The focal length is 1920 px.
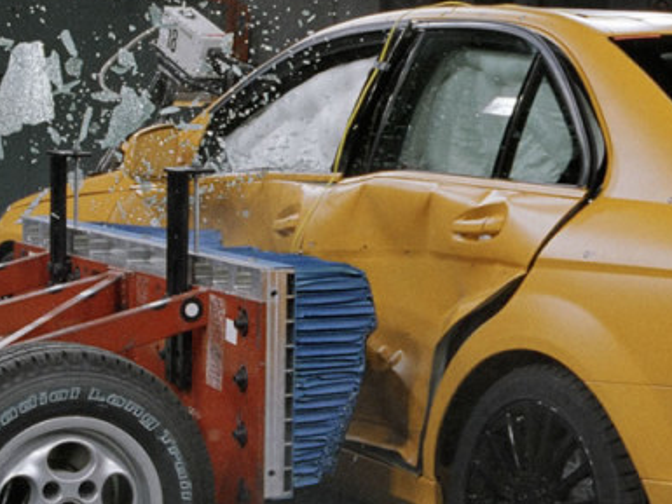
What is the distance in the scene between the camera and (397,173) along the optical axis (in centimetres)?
504

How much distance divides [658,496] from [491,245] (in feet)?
2.68

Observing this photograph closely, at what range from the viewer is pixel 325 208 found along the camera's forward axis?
5214 mm

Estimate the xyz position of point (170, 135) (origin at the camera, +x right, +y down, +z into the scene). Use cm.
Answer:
(-53, -37, 615)

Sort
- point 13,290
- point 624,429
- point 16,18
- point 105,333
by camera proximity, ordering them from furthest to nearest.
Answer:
point 16,18
point 13,290
point 105,333
point 624,429

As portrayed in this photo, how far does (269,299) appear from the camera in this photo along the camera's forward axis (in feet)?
15.1

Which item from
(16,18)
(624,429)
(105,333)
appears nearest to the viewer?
(624,429)

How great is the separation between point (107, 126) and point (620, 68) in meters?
11.2

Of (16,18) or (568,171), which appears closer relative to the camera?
(568,171)

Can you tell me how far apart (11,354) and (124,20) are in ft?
37.8

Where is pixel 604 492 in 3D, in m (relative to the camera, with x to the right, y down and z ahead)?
(0.57, 0.52, 4.08)

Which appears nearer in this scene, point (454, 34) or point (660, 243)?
point (660, 243)

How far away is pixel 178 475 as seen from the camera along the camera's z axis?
4427 millimetres

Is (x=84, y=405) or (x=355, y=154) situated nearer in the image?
(x=84, y=405)

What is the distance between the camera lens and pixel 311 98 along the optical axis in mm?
5604

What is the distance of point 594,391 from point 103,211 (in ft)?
8.25

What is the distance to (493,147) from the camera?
15.9 feet

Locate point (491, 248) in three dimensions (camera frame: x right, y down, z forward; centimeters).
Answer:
(37, -1, 453)

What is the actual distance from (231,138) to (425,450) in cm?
153

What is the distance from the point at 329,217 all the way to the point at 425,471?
0.82 m

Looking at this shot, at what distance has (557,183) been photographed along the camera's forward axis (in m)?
4.53

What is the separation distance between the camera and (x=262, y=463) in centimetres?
467

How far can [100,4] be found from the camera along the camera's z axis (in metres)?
15.6
